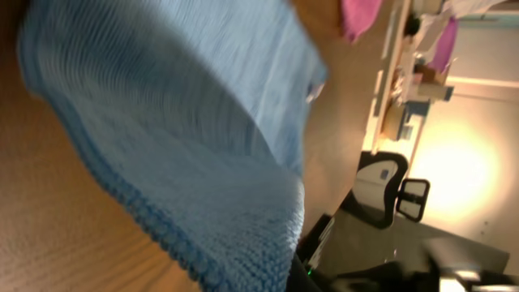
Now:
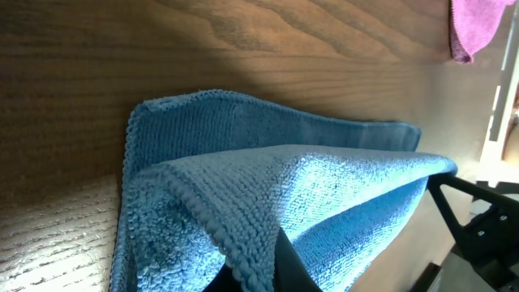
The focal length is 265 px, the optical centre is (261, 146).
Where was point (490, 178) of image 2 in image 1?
[372, 148]
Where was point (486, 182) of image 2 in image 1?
[369, 152]
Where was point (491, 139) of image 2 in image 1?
[374, 114]
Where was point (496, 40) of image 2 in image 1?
[377, 28]
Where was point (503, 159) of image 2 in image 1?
[382, 131]
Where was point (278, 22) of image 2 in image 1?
out of view
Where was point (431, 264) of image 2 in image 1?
[324, 215]
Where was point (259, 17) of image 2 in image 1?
out of view
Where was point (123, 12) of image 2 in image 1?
out of view
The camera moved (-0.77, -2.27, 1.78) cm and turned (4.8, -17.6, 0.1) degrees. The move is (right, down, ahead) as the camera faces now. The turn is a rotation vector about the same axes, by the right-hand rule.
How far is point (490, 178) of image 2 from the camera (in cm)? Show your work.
Same point in image 1: (372, 148)
Lens distortion: small
Corrected for the turn = (372, 148) rotated by (-4.8, 17.6, -0.1) degrees = (487, 173)
Disparity in y = 173 − 178 = -5 px, too small to triangulate
Depth ≈ 104.7 cm
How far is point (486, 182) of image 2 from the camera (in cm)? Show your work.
Same point in image 1: (369, 152)
Lens distortion: small
Corrected for the turn = (369, 152) rotated by (-4.8, 17.6, -0.1) degrees = (483, 178)
Disparity in y = 178 − 182 = -4 px, too small to triangulate
Depth ≈ 103.1 cm
